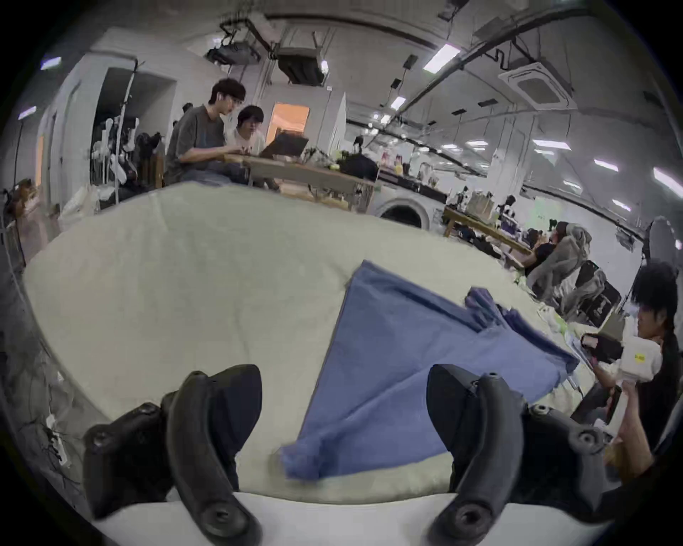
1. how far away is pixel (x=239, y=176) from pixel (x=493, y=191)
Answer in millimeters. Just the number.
6837
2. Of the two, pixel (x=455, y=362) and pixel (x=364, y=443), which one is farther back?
pixel (x=455, y=362)
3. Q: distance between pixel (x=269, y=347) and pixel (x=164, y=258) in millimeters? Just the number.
274
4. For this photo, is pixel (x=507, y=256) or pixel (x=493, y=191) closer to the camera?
pixel (x=507, y=256)
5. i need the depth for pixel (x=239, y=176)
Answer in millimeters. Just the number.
1232
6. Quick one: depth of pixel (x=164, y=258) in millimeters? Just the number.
283
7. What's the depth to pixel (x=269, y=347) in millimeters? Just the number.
224
